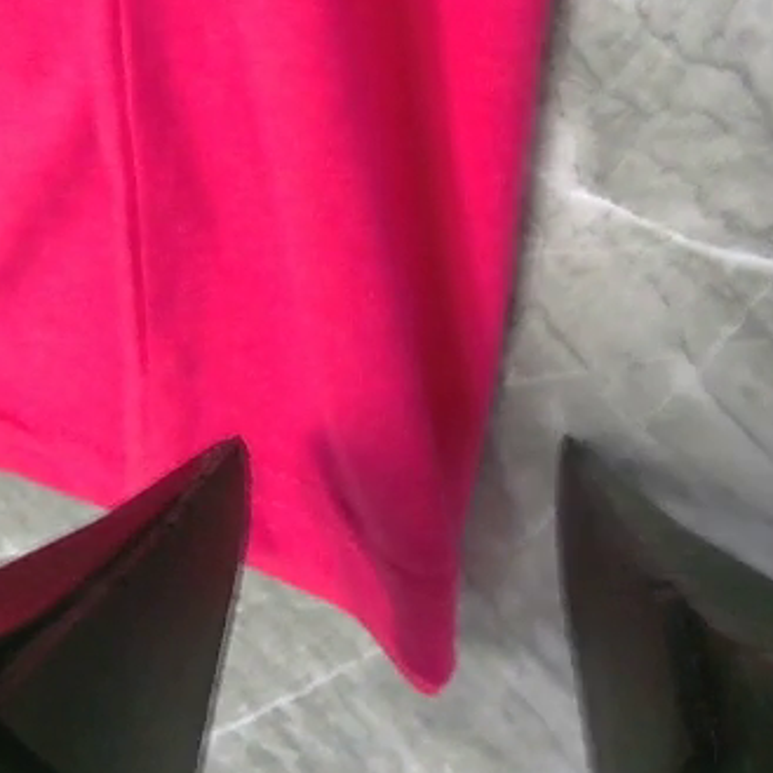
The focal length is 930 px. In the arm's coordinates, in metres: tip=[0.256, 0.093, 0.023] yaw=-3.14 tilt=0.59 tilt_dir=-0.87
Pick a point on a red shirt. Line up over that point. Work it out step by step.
Red shirt: pixel (97, 118)
Where the gripper would land: (400, 462)
Gap right in the picture ≈ -0.060 m
Gap up in the picture ≈ 0.050 m
Picture right, in the arm's axes = (cos(yaw), sin(yaw)) = (cos(-3.14), sin(-3.14)) = (-1.000, -0.002)
Picture up, in the arm's axes = (-sin(yaw), cos(yaw)) = (0.002, -1.000)
Move = gap right * picture right + gap up * picture up = -0.060 * (-1.000, -0.002) + 0.050 * (0.002, -1.000) = (0.060, -0.050) m
Goal = tip + move = (0.256, 0.093) + (0.060, -0.050) = (0.316, 0.043) m
Length of the move = sqrt(0.060^2 + (-0.050)^2) = 0.078 m
Lined up already (within 0.02 m)? 0.078 >= 0.02, so no
